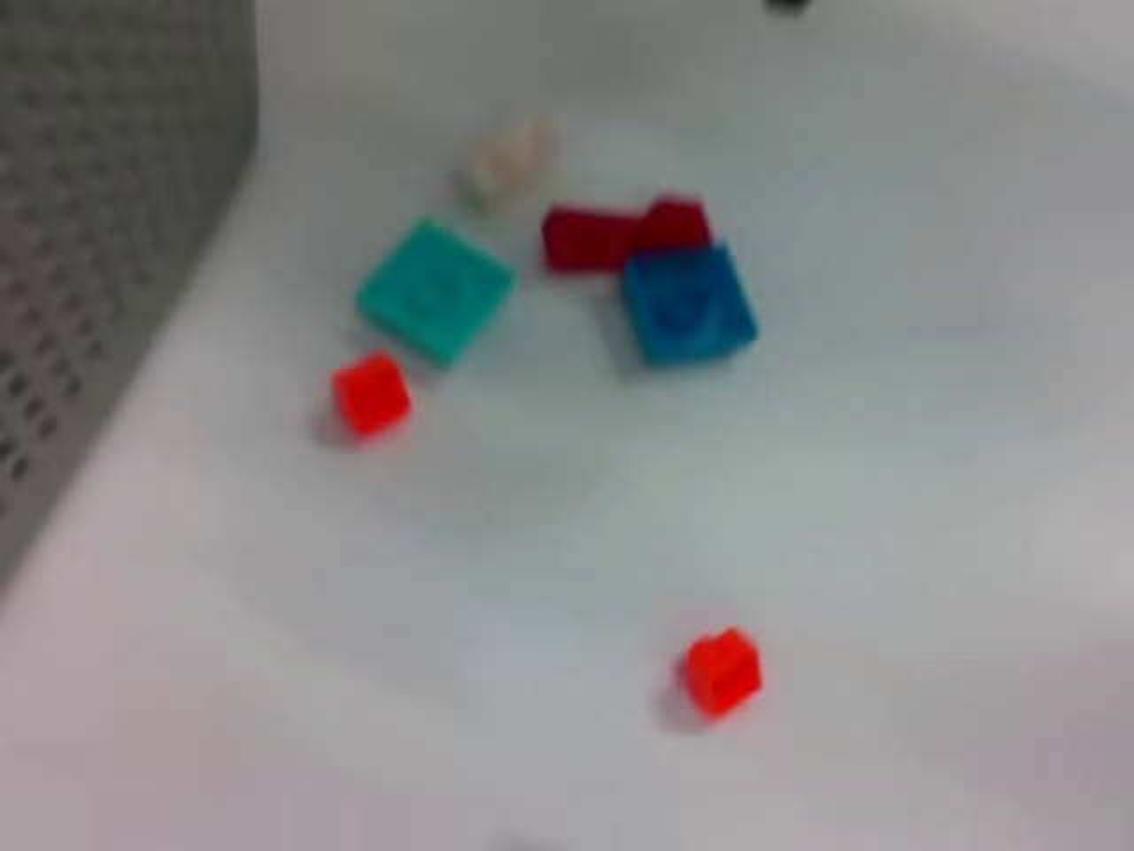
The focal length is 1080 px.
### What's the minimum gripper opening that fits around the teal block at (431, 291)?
3.3 cm

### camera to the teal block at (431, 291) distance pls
29.6 cm

